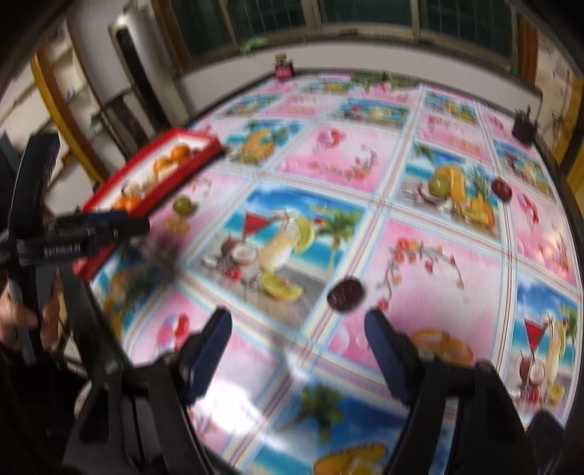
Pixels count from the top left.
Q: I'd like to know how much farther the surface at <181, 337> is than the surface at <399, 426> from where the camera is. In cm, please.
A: 6.0 centimeters
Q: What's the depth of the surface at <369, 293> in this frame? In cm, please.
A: 16.0 centimeters
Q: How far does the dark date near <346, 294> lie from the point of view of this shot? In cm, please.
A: 15.0 centimeters
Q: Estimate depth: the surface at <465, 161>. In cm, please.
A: 22.3 centimeters
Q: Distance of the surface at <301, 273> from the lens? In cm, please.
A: 17.9 centimeters
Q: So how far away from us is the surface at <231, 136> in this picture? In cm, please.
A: 35.0 centimeters
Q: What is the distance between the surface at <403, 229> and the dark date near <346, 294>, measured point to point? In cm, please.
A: 8.6 centimeters
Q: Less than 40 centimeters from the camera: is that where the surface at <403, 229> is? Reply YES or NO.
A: YES
